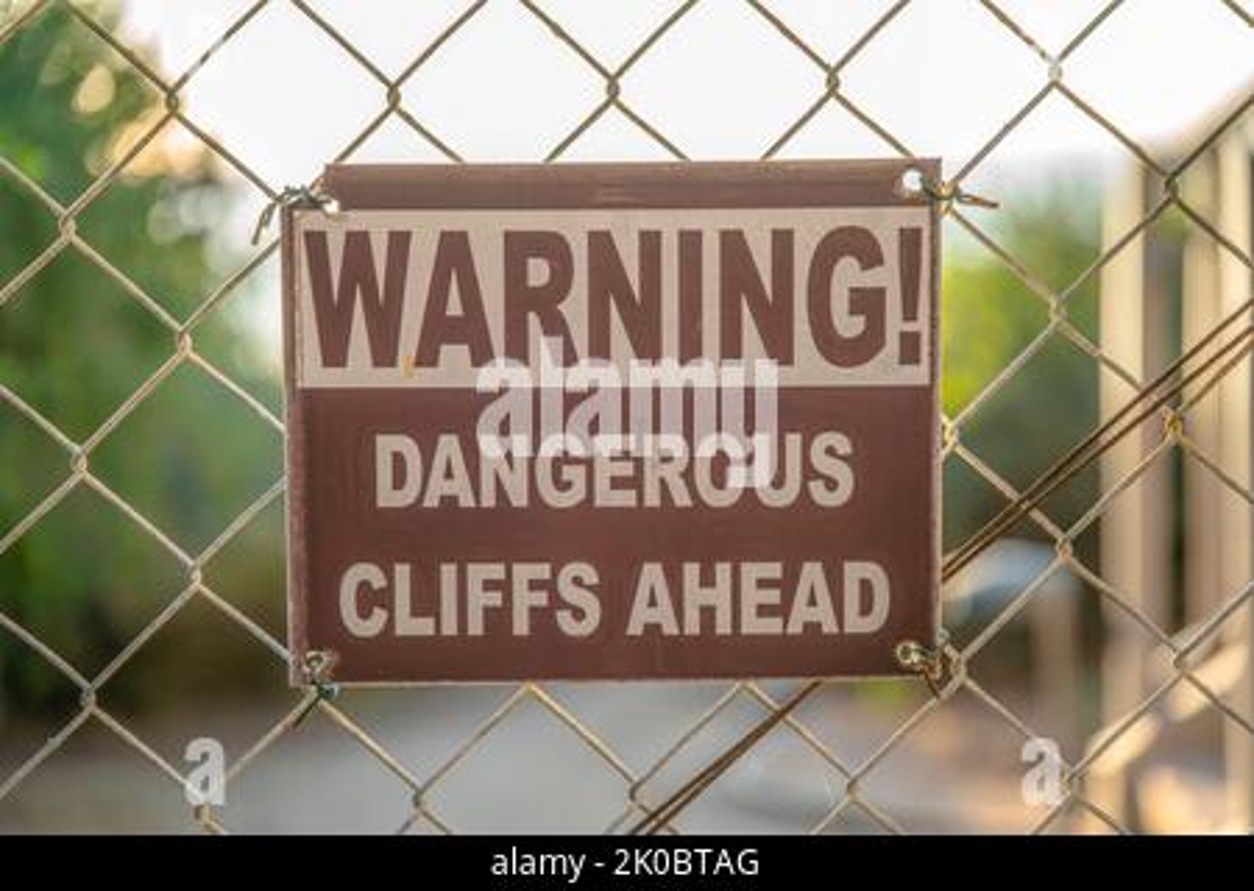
what depth is the brown and white sign at x=614, y=419 at
Give it in meters. A rough figure will do. Number only.
0.90
How far is it from the wire tie on sign at x=288, y=201 over to the brown and white sign at x=614, y=419 in meters? A rough figure will do. Number only.
0.15
If I drew a straight line from pixel x=893, y=460 to pixel x=703, y=251, how long would it be in meters? A rough figure will do. Number only.
0.11
I want to know how far pixel x=528, y=577 is from pixel x=391, y=288. Give it in meters. A rough figure will do. Number only.
0.13
